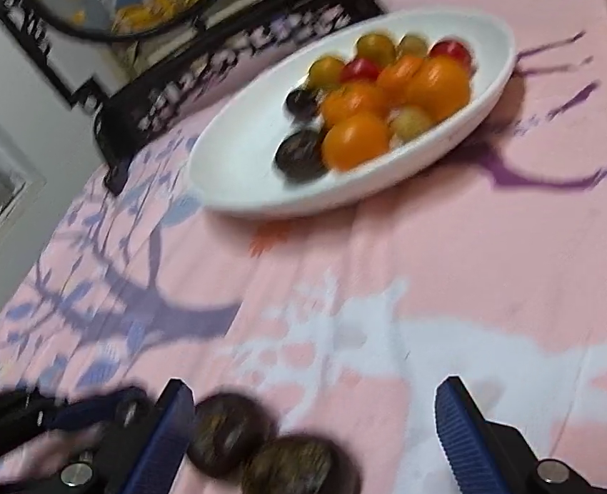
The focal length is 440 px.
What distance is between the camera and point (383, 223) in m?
0.225

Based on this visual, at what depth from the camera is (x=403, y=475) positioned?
0.443 feet

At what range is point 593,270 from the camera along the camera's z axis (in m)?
0.147

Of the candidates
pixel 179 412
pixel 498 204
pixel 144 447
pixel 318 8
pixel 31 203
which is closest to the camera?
pixel 144 447

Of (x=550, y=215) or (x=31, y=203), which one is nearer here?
(x=550, y=215)

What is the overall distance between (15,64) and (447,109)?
140.7 centimetres

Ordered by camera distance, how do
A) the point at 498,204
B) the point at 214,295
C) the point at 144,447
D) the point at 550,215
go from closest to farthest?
the point at 144,447, the point at 550,215, the point at 498,204, the point at 214,295

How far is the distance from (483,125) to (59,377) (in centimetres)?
34.8

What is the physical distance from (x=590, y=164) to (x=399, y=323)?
0.125m

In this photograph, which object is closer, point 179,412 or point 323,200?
point 179,412

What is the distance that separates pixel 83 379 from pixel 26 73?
4.291ft

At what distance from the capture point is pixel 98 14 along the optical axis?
427mm

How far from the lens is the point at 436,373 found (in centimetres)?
15.6

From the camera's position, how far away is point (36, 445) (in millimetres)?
248

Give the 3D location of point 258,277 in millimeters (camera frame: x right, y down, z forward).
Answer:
(-26, 17, 248)

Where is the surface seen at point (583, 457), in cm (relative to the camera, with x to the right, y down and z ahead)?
(8.7, 6.5, 10.5)

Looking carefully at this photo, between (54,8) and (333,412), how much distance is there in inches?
20.92

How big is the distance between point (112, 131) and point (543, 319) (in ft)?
1.754

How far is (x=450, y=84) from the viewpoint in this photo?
223mm

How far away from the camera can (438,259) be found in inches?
7.60

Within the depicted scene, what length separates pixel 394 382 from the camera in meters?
0.163

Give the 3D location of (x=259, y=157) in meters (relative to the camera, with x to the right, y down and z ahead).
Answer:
(-0.035, -0.071, 0.343)

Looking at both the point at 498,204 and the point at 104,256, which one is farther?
the point at 104,256
